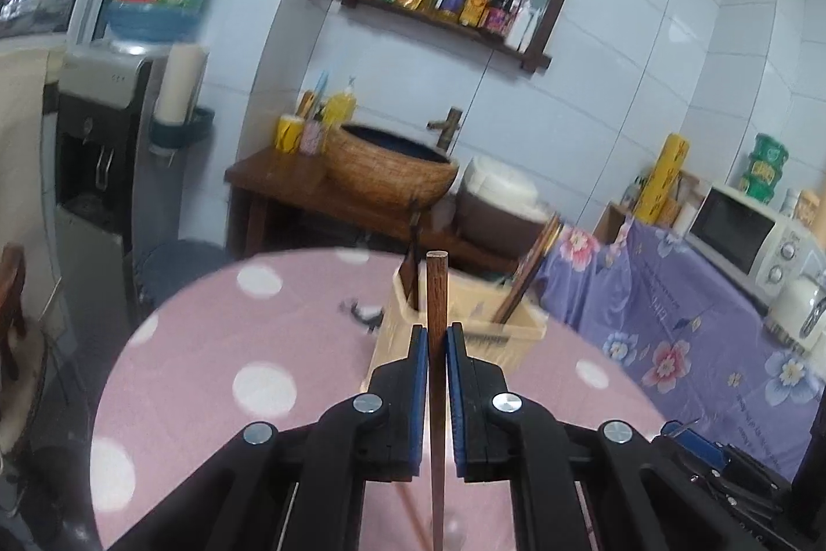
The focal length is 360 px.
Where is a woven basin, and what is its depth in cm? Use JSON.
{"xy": [383, 167], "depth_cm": 81.6}
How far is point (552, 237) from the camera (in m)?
0.370
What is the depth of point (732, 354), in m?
0.604
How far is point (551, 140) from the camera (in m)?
1.239
